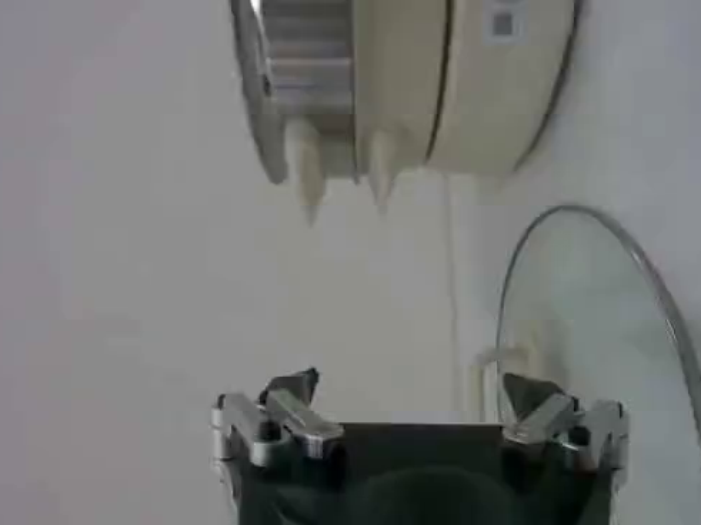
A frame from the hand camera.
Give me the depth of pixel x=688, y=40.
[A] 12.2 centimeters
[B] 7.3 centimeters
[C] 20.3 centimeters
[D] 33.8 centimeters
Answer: C
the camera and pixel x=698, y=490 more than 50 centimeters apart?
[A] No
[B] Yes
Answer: A
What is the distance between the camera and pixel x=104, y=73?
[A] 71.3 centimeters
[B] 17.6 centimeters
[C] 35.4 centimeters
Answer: A
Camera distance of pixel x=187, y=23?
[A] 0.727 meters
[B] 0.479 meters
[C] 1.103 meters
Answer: A
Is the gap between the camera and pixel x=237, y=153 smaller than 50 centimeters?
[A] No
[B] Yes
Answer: A
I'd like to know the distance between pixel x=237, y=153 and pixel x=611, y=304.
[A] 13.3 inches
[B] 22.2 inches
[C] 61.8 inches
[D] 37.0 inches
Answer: B
